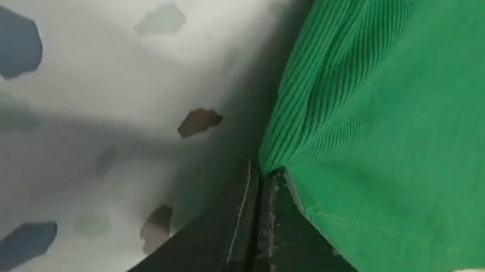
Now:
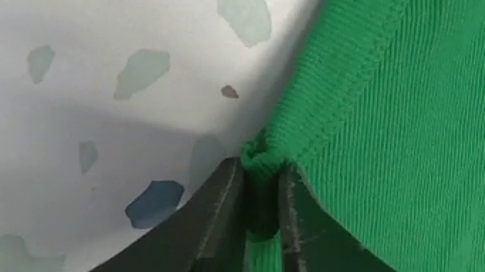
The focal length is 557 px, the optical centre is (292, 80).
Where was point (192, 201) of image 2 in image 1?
on the gripper
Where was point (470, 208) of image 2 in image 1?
out of view
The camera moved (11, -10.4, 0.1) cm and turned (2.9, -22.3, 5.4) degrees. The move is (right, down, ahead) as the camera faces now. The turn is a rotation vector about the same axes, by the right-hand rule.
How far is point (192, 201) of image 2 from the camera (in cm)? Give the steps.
In image 1: it moves with the camera, so can't triangulate
Depth by eye ≈ 11.0 cm
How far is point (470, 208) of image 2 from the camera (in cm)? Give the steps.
In image 1: out of view, so can't triangulate
Depth by eye ≈ 19.1 cm
